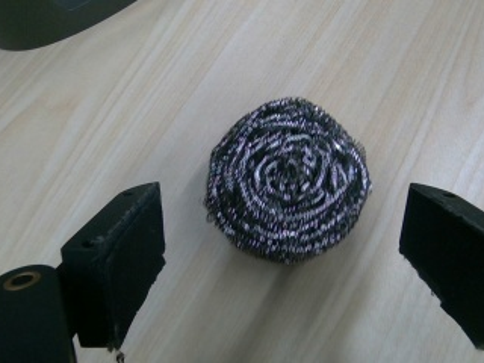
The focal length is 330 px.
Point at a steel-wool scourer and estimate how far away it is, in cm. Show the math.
Location: (289, 180)
Edge pixels: (229, 240), (343, 127)
Apparent span = sqrt((343 - 229)**2 + (240 - 127)**2) = 161 px
Physical span ~ 5.6 cm
Distance = focal length * physical span / apparent span = 330 * 5.6 / 161 = 11.5 cm
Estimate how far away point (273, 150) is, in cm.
11.2
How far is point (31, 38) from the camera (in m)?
0.17
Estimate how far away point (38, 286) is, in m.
0.06
